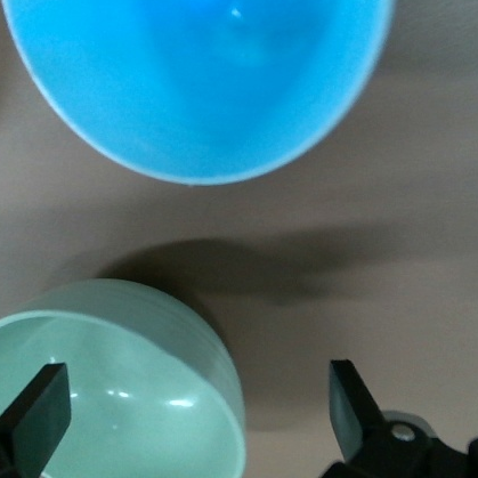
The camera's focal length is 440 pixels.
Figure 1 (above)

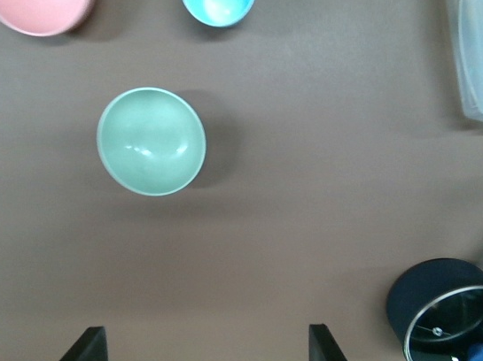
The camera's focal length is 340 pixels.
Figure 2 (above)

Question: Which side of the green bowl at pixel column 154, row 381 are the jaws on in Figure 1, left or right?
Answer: right

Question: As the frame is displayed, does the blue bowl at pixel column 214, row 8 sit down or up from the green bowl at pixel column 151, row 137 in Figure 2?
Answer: up

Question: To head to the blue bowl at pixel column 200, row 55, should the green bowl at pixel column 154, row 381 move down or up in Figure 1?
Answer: up

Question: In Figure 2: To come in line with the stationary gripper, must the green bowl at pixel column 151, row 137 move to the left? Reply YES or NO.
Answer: NO

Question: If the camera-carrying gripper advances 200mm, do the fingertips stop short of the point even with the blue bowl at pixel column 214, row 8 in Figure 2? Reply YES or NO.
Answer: YES

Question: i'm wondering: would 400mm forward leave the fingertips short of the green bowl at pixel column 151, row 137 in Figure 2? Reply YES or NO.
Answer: NO

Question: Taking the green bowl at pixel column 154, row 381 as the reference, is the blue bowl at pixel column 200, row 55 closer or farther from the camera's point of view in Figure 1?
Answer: closer

